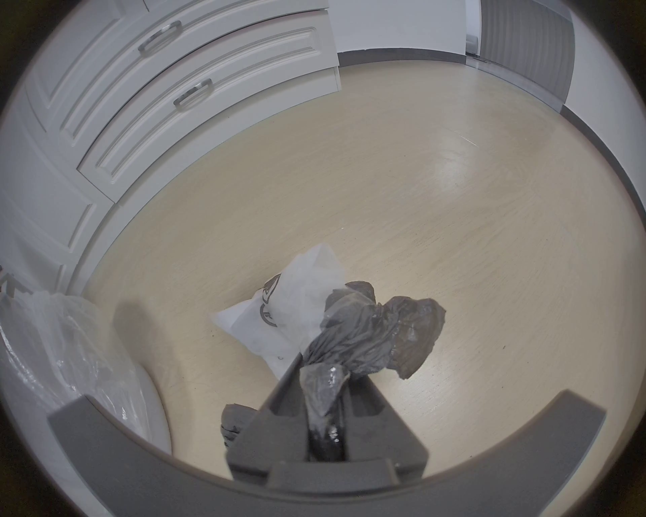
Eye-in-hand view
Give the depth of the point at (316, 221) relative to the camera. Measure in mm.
approx. 196 millimetres
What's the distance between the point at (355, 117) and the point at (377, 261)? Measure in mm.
approx. 333 millimetres
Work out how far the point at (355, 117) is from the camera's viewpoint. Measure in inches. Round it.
approx. 12 inches
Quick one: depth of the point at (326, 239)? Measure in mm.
approx. 183 millimetres
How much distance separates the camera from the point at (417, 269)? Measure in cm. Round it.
approx. 15 centimetres
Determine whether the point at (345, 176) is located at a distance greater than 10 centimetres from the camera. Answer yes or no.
yes
